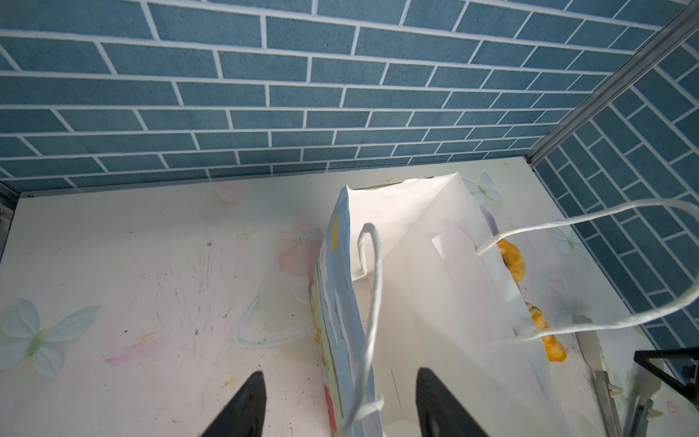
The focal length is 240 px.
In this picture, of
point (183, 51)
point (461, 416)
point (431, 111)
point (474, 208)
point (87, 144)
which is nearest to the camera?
point (461, 416)

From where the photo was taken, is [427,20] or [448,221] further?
[427,20]

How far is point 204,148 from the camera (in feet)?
1.415

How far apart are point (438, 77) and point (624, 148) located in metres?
0.523

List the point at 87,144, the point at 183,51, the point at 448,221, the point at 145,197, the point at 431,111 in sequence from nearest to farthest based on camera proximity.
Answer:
the point at 448,221, the point at 183,51, the point at 87,144, the point at 145,197, the point at 431,111

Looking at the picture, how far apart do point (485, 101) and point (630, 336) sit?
55.2 centimetres

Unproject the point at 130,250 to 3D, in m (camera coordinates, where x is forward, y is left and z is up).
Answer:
(0.398, 0.341, -0.016)

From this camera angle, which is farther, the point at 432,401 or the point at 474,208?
the point at 474,208

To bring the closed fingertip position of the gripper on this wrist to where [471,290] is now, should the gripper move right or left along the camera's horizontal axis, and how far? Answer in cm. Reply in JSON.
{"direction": "right", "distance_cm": 11.2}

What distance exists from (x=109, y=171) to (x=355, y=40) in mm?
452

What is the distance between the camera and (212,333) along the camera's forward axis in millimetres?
368

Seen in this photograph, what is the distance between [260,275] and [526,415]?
14.50 inches

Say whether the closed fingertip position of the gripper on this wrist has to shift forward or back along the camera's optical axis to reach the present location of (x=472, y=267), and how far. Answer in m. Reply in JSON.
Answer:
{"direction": "forward", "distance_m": 0.110}

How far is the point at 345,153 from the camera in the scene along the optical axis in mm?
529

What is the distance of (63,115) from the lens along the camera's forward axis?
1.108 ft

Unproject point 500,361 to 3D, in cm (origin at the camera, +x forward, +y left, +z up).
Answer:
(18.9, -12.3, -8.8)

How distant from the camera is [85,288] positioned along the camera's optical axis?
36.3 centimetres

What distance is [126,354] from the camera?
1.110 feet

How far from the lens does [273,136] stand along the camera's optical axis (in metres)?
0.445

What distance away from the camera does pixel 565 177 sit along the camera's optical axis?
0.692m

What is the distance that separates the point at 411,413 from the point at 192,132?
1.749 ft

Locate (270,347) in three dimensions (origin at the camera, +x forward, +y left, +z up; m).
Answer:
(0.374, 0.107, -0.154)

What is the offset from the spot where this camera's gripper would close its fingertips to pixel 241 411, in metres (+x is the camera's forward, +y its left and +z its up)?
(-0.022, 0.028, 0.004)

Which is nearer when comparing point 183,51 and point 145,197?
point 183,51

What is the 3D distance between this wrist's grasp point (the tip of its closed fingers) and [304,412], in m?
0.312

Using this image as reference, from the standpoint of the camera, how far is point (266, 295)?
1.330 ft

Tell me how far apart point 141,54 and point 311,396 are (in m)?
0.473
